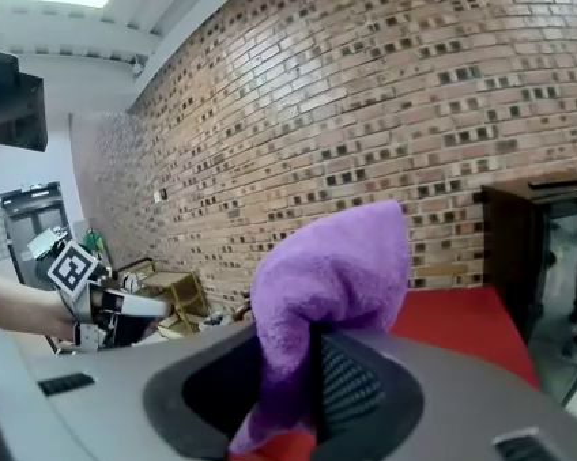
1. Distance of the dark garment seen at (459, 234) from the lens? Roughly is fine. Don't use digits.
no dark garment visible
2. Estimate the camera's range to the point at (321, 241). Roughly is fine. Don't use digits.
one hundred one millimetres
3. Based on this photo, what's the distance between the point at (342, 284) and the point at (183, 227)? Roughly is fine. Don't use digits.
one thousand eight hundred two millimetres
4. Point to a purple cloth.
(330, 293)
